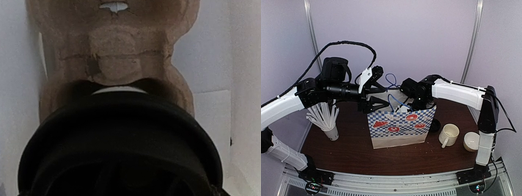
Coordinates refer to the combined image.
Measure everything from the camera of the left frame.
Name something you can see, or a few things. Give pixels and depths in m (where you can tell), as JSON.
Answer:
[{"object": "cardboard carrier", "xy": [111, 6]}, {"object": "takeout coffee cup", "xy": [121, 153], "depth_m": 0.080}]

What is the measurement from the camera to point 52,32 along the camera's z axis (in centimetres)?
14.3

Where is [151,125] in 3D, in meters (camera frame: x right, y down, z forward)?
(0.008, 0.010, 0.095)

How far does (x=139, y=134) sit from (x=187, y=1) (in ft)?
0.31

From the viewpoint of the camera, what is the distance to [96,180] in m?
0.09

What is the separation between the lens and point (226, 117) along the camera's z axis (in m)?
0.21

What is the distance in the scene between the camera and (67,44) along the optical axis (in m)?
0.15

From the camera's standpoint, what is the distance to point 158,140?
88 mm

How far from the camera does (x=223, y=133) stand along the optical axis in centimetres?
21.8

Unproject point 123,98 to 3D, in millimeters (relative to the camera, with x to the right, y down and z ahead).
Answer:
(-3, 0, 95)

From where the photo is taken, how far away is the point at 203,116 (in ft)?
0.69

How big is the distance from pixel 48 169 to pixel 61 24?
9.7 cm

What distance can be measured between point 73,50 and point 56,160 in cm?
8.6

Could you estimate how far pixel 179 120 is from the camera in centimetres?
9.8

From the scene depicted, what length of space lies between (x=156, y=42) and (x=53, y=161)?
0.10 meters
